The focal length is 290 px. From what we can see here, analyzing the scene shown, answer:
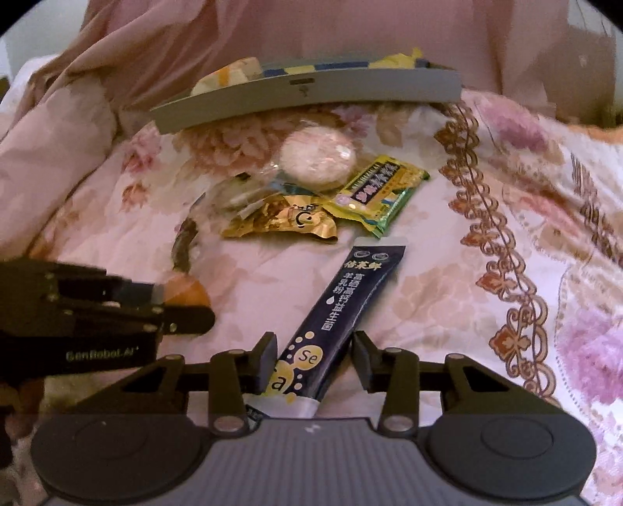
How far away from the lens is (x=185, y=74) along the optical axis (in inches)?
15.74

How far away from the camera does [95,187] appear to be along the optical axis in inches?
13.70

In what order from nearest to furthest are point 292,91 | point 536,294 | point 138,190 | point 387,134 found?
1. point 536,294
2. point 292,91
3. point 387,134
4. point 138,190

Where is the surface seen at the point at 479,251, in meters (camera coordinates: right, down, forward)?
(0.130, -0.015, 0.200)

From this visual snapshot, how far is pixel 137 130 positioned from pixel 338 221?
17.88 inches

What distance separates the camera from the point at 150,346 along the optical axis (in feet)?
0.389

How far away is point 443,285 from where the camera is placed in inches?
7.29

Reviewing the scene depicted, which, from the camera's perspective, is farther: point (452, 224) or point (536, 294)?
point (452, 224)

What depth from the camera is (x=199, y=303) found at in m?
0.180

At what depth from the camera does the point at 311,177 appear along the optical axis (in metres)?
0.250

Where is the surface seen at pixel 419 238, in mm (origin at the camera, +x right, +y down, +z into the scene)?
(85, -27, 222)

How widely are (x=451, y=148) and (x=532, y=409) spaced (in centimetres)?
29.6

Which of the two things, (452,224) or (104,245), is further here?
(104,245)

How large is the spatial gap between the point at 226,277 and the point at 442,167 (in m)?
0.243

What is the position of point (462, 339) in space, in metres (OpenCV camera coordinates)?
(0.087, 0.040, 0.150)

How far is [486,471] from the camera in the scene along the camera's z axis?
36 mm

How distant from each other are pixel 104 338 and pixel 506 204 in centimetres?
31.7

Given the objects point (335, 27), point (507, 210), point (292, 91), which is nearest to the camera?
point (507, 210)

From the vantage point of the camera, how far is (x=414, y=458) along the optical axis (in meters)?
0.044

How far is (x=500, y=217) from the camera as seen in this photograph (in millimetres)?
218

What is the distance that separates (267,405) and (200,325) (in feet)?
0.270

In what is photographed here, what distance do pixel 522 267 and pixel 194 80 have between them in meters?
0.585
